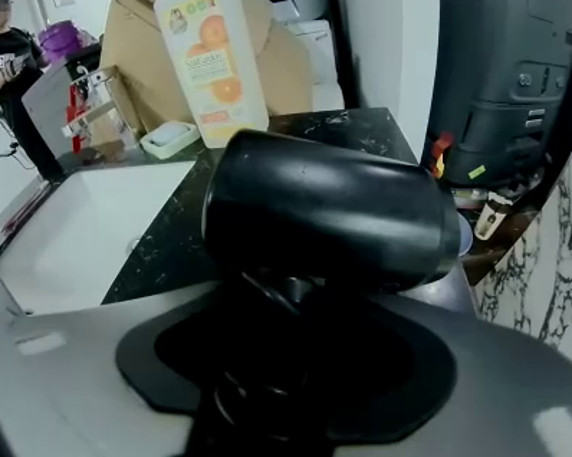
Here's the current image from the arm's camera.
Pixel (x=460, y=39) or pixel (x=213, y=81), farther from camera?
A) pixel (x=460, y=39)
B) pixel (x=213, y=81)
A

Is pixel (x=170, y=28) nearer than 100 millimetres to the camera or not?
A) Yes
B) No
B

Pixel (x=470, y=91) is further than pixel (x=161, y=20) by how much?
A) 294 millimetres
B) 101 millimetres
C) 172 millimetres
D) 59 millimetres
A

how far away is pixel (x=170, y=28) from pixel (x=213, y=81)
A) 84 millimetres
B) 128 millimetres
A

